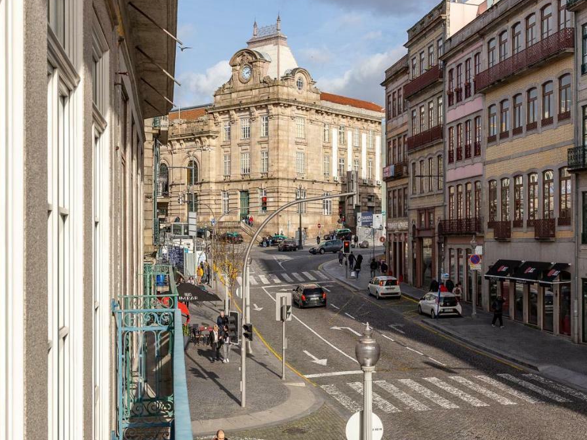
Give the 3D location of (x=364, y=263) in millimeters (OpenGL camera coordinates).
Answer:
(7048, -4310, -77110)

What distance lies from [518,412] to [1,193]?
19.7 meters

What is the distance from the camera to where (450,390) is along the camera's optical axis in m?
24.5

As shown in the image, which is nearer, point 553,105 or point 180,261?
point 553,105

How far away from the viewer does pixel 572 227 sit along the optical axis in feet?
114

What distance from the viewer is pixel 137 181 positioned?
2453cm

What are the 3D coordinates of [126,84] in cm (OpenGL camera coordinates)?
(-333, 270, -1554)

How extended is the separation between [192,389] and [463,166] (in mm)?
28280

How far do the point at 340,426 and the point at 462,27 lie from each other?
3589 cm

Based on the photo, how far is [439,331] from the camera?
123 feet

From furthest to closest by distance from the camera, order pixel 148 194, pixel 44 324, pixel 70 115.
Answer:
1. pixel 148 194
2. pixel 70 115
3. pixel 44 324

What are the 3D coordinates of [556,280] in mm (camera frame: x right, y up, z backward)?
(11969, -2748, -35221)

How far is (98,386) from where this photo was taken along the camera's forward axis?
1026 centimetres

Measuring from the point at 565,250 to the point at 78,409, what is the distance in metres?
31.5

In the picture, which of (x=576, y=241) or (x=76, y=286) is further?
(x=576, y=241)

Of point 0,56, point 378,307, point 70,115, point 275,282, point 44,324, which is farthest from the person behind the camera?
point 275,282

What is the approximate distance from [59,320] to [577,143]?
103 feet

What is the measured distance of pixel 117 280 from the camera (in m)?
13.5

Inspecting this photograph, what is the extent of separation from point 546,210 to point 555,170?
6.92ft

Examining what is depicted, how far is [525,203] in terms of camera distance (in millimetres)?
40039

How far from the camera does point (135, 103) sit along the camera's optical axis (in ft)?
69.8

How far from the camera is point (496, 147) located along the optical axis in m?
43.5

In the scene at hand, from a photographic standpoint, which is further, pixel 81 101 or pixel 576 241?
pixel 576 241
